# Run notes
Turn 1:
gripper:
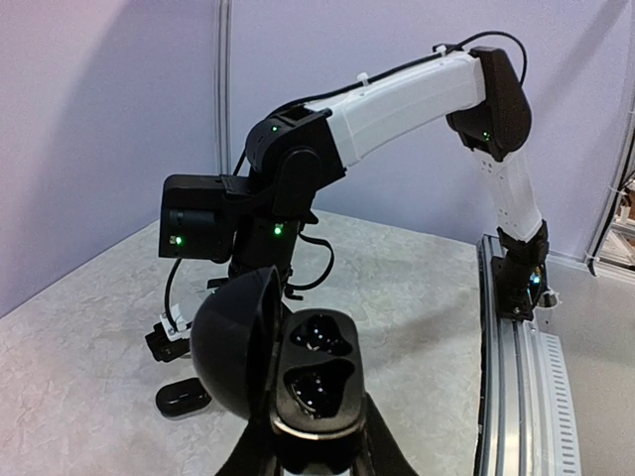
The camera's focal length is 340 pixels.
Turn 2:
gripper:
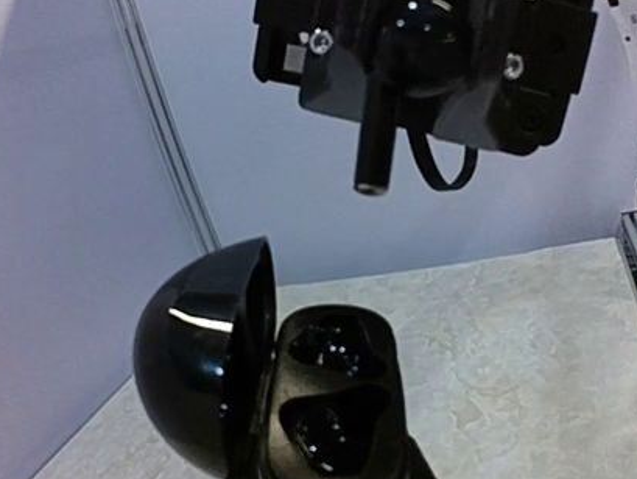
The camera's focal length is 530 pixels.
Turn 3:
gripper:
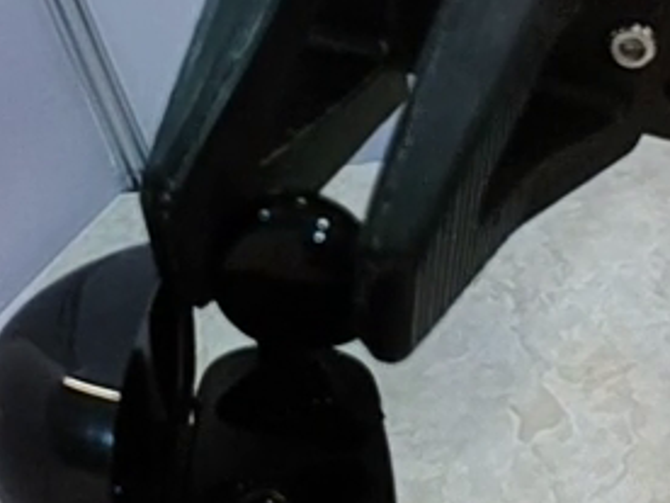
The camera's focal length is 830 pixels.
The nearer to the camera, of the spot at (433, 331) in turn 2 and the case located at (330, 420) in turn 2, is the case located at (330, 420) in turn 2.
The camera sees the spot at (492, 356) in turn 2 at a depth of 55.9 centimetres.
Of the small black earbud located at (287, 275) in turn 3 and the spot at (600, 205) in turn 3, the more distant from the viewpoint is the spot at (600, 205) in turn 3.
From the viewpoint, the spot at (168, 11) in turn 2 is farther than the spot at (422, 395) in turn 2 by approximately 31.3 centimetres.
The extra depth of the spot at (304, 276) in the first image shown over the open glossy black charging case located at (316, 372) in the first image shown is 50.5 centimetres.
